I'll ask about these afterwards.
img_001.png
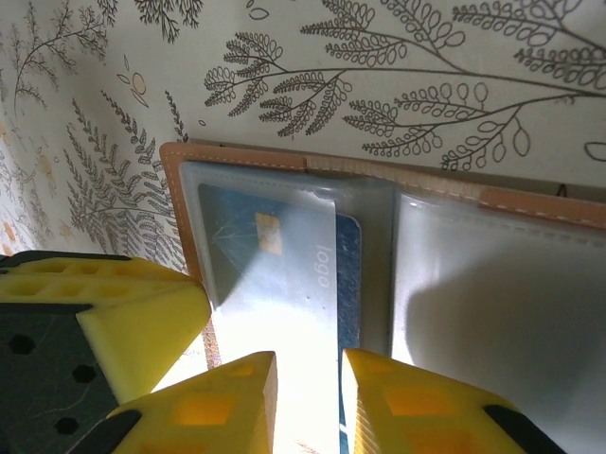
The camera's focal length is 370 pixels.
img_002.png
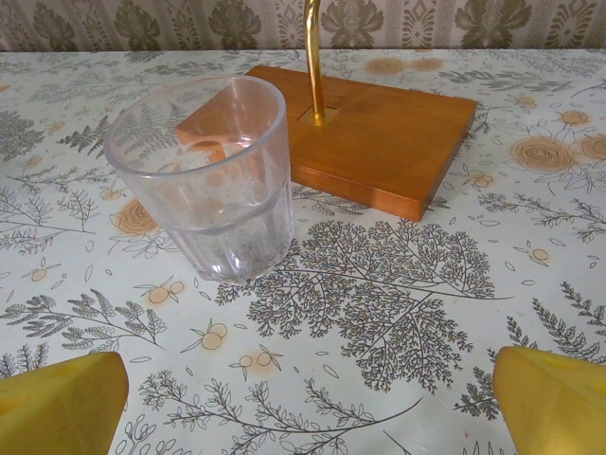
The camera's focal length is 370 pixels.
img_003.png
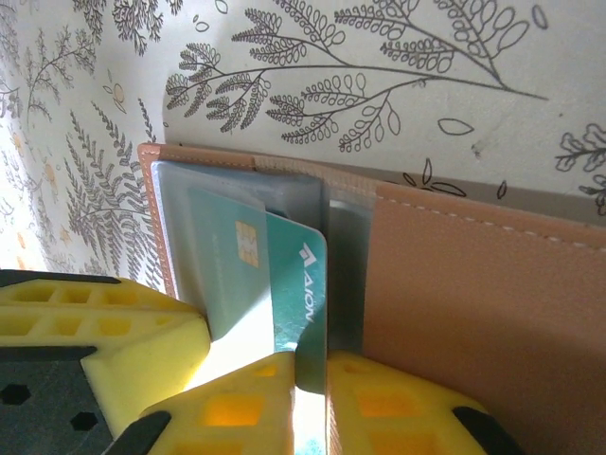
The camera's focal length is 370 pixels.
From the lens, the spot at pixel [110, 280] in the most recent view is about 130 mm away.
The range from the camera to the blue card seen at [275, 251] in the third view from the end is 101 mm.
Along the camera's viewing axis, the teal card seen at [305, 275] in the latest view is 81 mm out.
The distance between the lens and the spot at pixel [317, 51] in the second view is 251 mm.
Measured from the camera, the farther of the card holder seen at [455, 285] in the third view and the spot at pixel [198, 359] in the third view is the spot at pixel [198, 359] in the third view.
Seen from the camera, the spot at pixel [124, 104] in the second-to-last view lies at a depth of 384 mm.
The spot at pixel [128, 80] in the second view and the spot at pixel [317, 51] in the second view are 279 mm apart.
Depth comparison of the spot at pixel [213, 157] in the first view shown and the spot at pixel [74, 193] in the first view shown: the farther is the spot at pixel [74, 193] in the first view shown.
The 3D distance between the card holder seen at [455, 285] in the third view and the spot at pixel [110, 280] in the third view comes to 116 mm.
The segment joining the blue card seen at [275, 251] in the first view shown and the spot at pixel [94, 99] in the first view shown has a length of 111 mm.
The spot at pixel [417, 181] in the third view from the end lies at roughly 75 mm from the camera.
